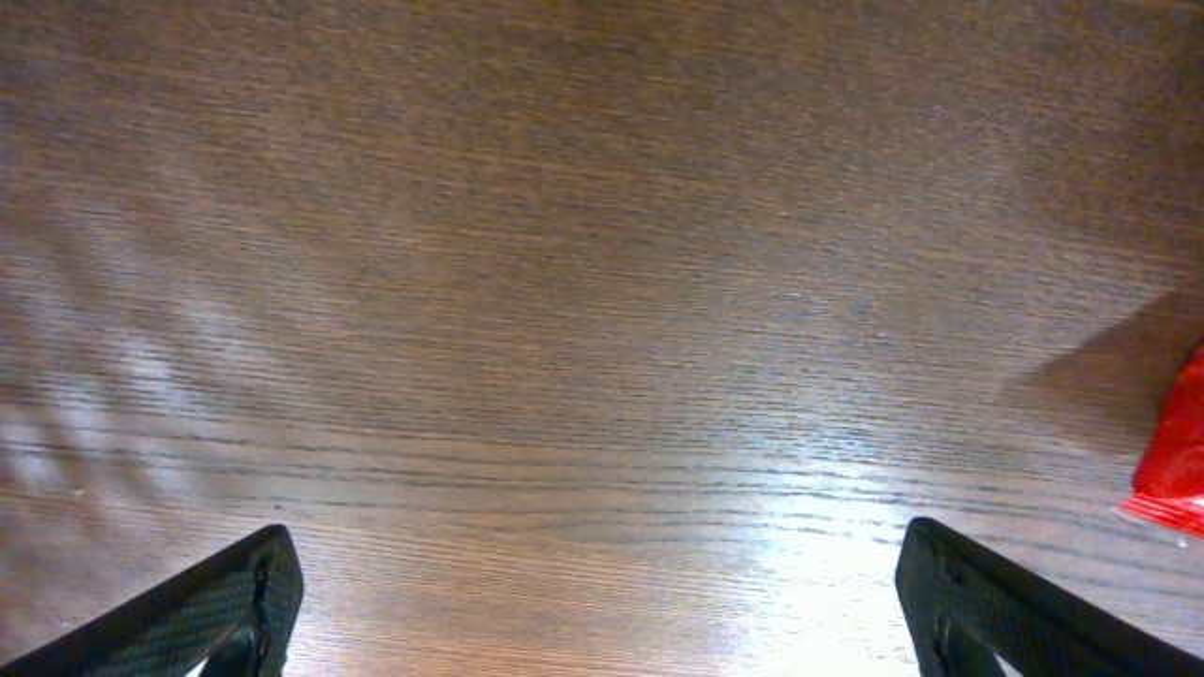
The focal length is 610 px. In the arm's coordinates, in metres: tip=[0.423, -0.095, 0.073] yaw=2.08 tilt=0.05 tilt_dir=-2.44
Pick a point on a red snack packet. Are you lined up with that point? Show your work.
Red snack packet: at (1163, 501)
Going straight down, the gripper lands at: (603, 346)
Offset right in the picture ≈ 0.173 m
Offset up in the picture ≈ -0.050 m
Picture right, in the arm's axes = (cos(yaw), sin(yaw)) = (cos(2.08), sin(2.08)) = (-0.487, 0.873)
Picture up, in the arm's axes = (-sin(yaw), cos(yaw)) = (-0.873, -0.487)
Move = offset right · picture right + offset up · picture up = 0.173 · (-0.487, 0.873) + (-0.050) · (-0.873, -0.487) = (-0.041, 0.175) m
Goal = tip + move = (0.423, -0.095) + (-0.041, 0.175) = (0.382, 0.080) m
Length of the move = √((-0.041)² + 0.175²) = 0.180 m
Lined up (within 0.02 m)? 0.180 ≥ 0.02, so no
